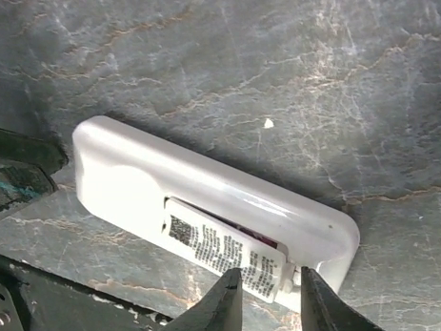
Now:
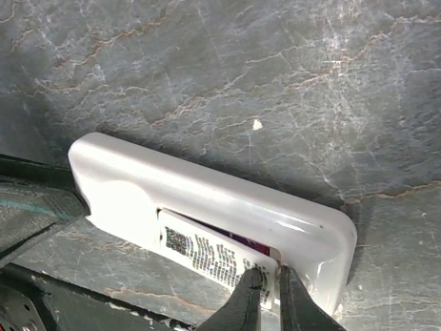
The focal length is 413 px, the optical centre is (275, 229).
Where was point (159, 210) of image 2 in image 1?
[167, 198]
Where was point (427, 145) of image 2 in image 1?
[429, 153]
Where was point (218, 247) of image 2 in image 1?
[225, 239]
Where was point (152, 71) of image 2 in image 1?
[168, 64]
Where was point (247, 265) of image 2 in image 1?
[253, 258]
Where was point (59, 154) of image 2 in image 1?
[58, 140]
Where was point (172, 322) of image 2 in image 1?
[158, 317]
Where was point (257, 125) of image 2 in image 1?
[269, 124]
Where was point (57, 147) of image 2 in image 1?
[57, 133]
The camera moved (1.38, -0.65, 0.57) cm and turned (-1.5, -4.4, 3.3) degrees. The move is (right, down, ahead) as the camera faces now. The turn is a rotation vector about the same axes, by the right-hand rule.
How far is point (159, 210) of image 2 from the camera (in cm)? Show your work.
In image 1: (167, 198)
Lens distortion: small
With the camera's turn undone = (167, 198) rotated by (1.5, 4.4, -3.3) degrees = (198, 193)
Disparity in x = 198 - 159 = 39 px
Pixels from centre = 198 - 275 = -77 px
Depth = (focal length * move right - pixels from centre * move ahead) / disparity = (413 * 1.38 - (-77) * 0.57) / 39 = (569.94 - (-43.89)) / 39 = 613.83 / 39 = 15.7 cm
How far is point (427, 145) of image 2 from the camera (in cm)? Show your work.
In image 1: (429, 153)
Lens distortion: small
With the camera's turn undone = (429, 153) rotated by (1.5, 4.4, -3.3) degrees = (462, 129)
Disparity in x = 462 - 427 = 35 px
Pixels from centre = 462 - 275 = 187 px
Depth = (focal length * move right - pixels from centre * move ahead) / disparity = (413 * 1.38 - 187 * 0.57) / 35 = (569.94 - 106.59) / 35 = 463.35 / 35 = 13.2 cm
